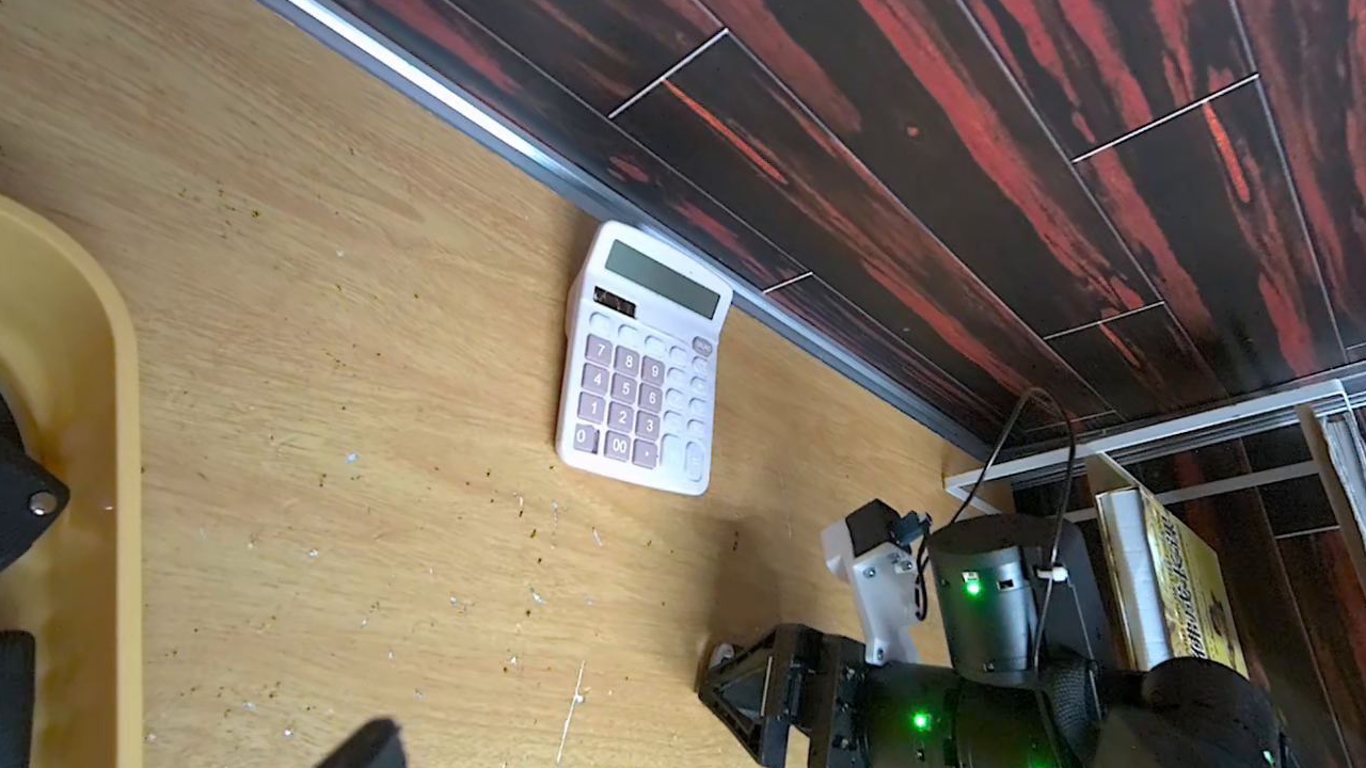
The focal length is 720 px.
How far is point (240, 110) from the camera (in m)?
0.347
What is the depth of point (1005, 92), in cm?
45.1
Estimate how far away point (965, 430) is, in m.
0.889
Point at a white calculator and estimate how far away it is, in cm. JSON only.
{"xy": [652, 298], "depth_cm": 48.4}
